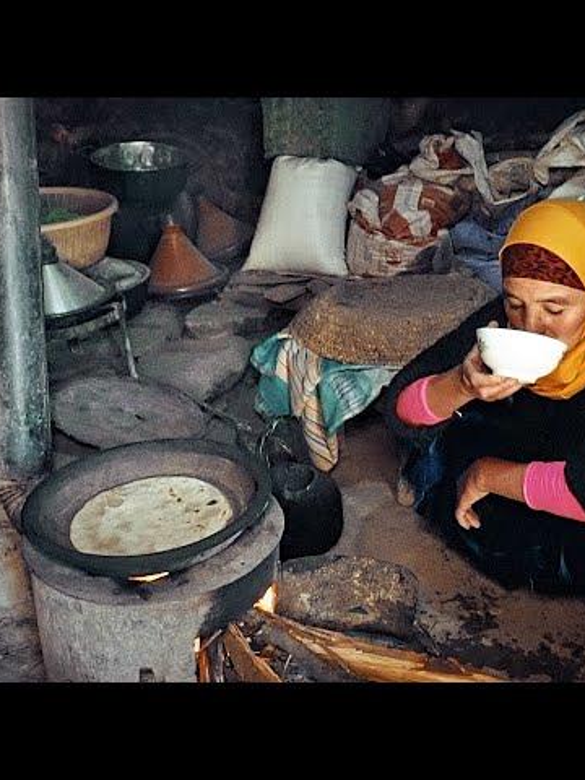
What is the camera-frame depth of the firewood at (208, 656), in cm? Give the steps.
Edges: (213, 633), (214, 682)
Real size across the view: about 13.3 cm
Size in the image = sqrt((214 - 213)^2 + (682 - 633)^2) = 49 px
Focal length: about 910 px
Distance = focal length * real size / size in the image = 910 * 13.3 / 49 = 247.0 cm
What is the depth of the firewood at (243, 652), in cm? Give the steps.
Edges: (229, 625), (278, 683)
Real size across the view: about 19.4 cm
Size in the image = sqrt((278 - 229)^2 + (683 - 625)^2) = 76 px
Distance = focal length * real size / size in the image = 910 * 19.4 / 76 = 232.3 cm
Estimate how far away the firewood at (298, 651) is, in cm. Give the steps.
Edges: (249, 612), (355, 682)
Real size across the view: about 33.2 cm
Size in the image = sqrt((355 - 249)^2 + (682 - 612)^2) = 127 px
Distance = focal length * real size / size in the image = 910 * 33.2 / 127 = 237.9 cm
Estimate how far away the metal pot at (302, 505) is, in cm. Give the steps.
Edges: (295, 461), (295, 559)
Real size across the view: about 37.5 cm
Size in the image = 559 - 461 = 98 px
Distance = focal length * real size / size in the image = 910 * 37.5 / 98 = 348.2 cm
